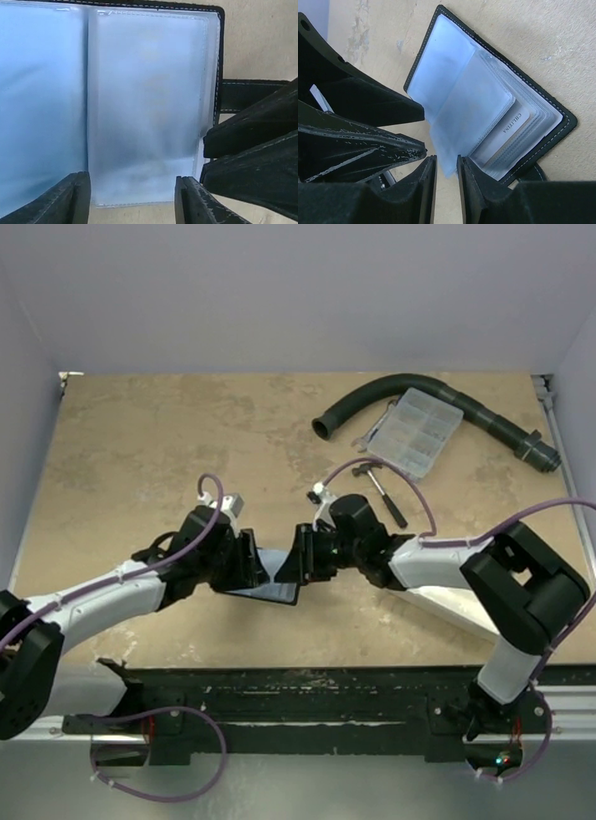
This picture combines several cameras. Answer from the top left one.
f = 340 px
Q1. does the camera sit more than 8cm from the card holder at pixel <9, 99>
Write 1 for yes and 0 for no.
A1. 1

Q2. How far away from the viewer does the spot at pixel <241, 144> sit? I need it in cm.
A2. around 16.7cm

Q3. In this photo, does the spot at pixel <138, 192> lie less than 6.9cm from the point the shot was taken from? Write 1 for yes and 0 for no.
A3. 0

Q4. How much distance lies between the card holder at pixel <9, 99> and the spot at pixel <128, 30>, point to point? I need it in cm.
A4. around 5.9cm

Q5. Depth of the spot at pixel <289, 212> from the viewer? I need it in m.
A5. around 0.139m

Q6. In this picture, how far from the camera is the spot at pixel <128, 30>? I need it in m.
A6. around 0.151m

